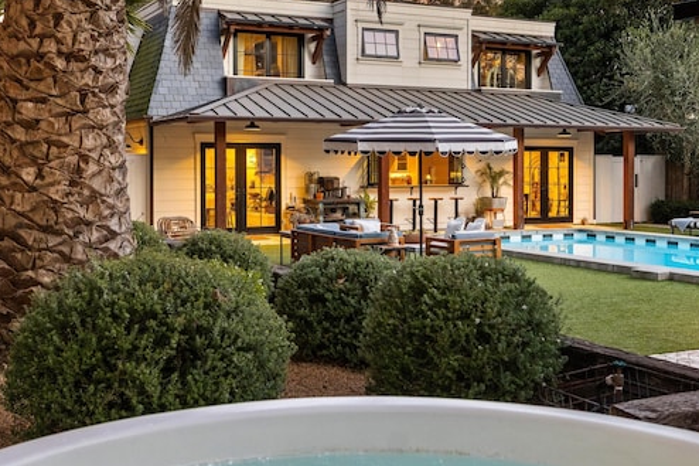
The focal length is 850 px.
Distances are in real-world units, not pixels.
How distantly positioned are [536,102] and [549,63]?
94.0 inches

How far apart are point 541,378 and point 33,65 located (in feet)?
13.5

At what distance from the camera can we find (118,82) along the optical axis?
6344mm

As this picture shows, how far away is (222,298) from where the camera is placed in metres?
4.56

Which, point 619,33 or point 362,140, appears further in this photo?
point 619,33

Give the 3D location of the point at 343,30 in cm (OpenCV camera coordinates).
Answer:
(-17, -542, 2251)

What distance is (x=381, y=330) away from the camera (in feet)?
17.0

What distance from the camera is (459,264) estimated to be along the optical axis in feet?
17.3

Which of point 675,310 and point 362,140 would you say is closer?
point 675,310

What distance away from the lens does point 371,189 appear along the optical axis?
23218mm

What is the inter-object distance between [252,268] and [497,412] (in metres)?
4.07

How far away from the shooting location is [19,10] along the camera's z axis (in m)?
6.16

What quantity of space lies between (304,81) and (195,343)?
18384 millimetres

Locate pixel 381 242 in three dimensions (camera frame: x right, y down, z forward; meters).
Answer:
(0.51, 0.16, 13.46)

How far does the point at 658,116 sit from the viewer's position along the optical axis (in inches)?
1067

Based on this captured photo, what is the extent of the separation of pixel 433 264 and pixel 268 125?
663 inches

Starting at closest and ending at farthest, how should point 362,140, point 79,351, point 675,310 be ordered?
point 79,351 < point 675,310 < point 362,140

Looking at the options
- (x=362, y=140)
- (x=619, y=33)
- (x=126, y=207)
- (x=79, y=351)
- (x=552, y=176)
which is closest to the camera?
(x=79, y=351)

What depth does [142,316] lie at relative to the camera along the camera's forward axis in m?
4.38

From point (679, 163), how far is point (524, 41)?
6.53 meters

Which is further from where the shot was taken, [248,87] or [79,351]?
[248,87]

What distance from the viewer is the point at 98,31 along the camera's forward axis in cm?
620

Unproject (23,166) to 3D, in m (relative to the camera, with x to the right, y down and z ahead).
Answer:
(-2.30, -0.47, 5.98)
